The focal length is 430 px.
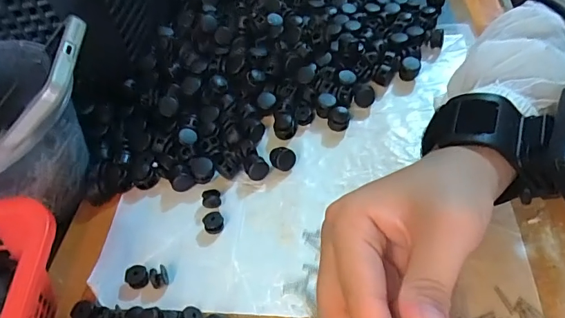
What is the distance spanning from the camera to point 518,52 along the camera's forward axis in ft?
0.86

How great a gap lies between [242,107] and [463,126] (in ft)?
0.57

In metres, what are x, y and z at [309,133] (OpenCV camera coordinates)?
(0.021, -0.021, 0.340)

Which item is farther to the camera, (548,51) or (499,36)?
(499,36)

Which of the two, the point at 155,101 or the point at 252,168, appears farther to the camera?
the point at 155,101

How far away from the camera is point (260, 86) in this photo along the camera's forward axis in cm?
34.9

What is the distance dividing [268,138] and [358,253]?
17.1cm

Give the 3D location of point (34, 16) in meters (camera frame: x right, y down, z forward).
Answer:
(-0.176, -0.102, 0.305)

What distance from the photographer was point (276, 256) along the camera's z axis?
0.913 ft

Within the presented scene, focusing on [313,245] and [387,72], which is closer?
[313,245]

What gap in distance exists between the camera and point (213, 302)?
26.0cm

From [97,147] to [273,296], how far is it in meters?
0.18

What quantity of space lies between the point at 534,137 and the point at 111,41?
0.999 ft

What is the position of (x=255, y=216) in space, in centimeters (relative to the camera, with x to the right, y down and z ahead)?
(-1.9, 4.0, 29.9)

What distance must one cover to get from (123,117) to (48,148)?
0.06 m

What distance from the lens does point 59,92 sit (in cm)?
23.0

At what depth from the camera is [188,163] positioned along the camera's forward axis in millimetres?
318

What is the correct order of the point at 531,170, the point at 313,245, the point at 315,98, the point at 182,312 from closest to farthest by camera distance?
1. the point at 531,170
2. the point at 182,312
3. the point at 313,245
4. the point at 315,98

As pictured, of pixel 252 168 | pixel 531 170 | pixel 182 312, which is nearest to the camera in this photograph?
pixel 531 170

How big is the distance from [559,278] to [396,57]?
205 mm

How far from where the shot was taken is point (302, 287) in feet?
0.86

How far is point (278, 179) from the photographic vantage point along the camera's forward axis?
12.39 inches

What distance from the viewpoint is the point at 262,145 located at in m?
0.34
